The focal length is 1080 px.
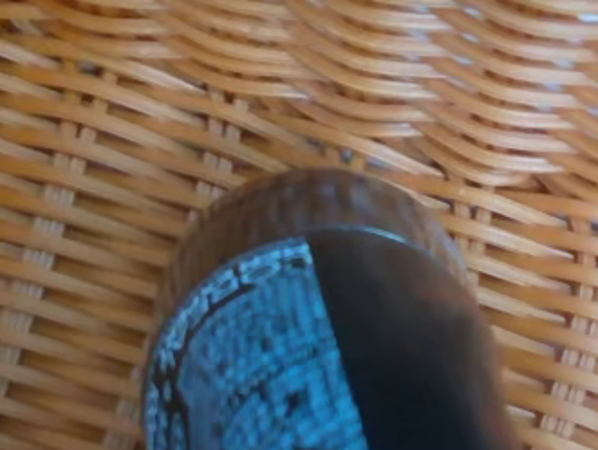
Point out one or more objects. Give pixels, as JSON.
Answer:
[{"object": "dark bottle", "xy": [324, 389]}]

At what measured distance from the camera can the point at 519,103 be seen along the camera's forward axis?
17.6 cm

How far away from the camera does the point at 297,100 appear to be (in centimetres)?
18.8

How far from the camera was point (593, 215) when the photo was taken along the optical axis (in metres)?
0.185

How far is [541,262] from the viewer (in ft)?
0.607

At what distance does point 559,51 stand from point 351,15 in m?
0.032

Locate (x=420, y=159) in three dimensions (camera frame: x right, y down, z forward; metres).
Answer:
(0.021, -0.011, 0.190)

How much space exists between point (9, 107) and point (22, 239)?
0.93 inches

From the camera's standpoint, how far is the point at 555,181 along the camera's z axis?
18.6cm

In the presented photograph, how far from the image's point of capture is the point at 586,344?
0.596 feet

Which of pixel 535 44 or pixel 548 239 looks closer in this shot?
pixel 535 44

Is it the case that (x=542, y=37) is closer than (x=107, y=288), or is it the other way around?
(x=542, y=37)

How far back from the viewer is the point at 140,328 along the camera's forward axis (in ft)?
0.601

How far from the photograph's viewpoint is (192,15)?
0.588ft

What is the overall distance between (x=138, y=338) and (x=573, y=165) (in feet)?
0.258

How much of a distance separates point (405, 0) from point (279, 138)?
37mm

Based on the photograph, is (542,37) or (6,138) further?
(6,138)

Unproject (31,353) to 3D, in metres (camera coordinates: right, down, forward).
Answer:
(-0.045, 0.022, 0.183)
